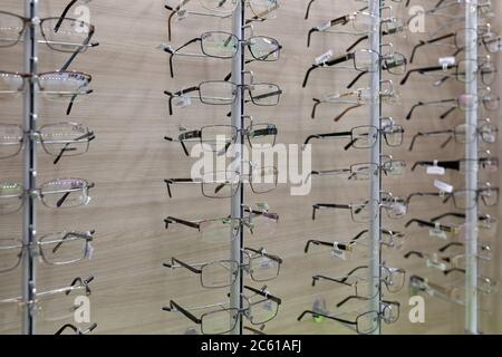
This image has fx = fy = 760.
[request] I want to know how far the eyeglass temple arm at (326, 316) is from the camera. Use a full sentence.
[reply] The distance from the camera to the eyeglass temple arm at (326, 316) is 1.123 metres.
[request] I want to know how far the eyeglasses at (229, 316) is from the camera. Use a full sentence.
[reply] The distance from the camera to the eyeglasses at (229, 316) is 1.007 metres.
[request] how long is the eyeglasses at (229, 316)
Use a full sentence.
[reply] Taking its longest dimension, the eyeglasses at (229, 316) measure about 0.155 metres.
[request] Give me the direct distance from the eyeglasses at (229, 316) to the eyeglass temple arm at (326, 316). Use a full sentence.
[reply] Taking depth into account, the eyeglasses at (229, 316) and the eyeglass temple arm at (326, 316) are 0.182 metres apart.
